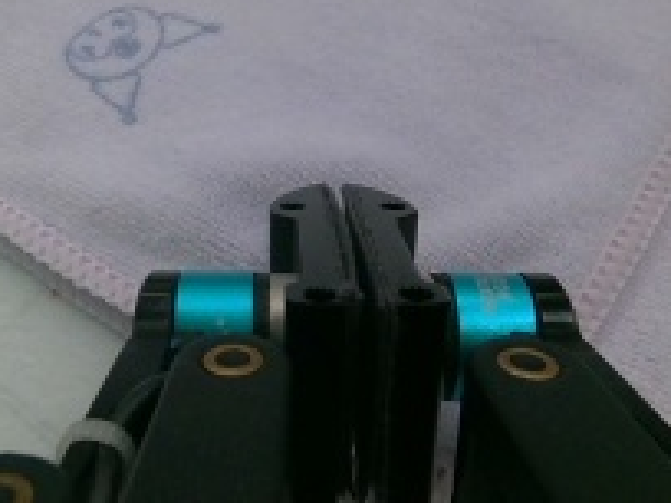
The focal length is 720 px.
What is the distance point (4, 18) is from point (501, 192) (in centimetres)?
11.2

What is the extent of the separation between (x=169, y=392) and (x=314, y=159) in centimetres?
6.1

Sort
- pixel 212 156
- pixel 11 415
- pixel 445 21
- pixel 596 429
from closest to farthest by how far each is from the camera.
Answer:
pixel 596 429 < pixel 11 415 < pixel 212 156 < pixel 445 21

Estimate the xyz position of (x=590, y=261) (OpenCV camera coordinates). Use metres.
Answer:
(0.040, 0.001, 0.118)

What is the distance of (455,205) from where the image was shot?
0.370ft

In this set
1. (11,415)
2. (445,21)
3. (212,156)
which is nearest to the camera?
(11,415)

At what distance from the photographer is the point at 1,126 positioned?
0.134m

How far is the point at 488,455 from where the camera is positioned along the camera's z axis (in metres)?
0.071

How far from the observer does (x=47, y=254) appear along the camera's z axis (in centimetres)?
12.0

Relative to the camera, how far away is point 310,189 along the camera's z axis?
107mm

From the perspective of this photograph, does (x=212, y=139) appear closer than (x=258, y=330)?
No

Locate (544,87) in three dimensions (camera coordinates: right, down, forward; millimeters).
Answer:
(41, -33, 145)

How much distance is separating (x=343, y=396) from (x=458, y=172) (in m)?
0.051

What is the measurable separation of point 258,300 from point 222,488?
30 millimetres

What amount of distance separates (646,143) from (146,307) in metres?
0.102

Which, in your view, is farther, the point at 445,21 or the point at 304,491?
the point at 445,21

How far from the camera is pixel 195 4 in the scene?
15.1 centimetres

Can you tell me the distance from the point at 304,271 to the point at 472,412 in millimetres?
24

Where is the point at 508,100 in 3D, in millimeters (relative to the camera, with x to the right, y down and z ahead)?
(34, -30, 143)

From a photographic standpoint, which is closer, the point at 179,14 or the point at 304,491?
the point at 304,491

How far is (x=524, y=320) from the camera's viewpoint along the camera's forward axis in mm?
83

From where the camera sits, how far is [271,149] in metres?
0.122

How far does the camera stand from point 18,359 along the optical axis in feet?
0.365
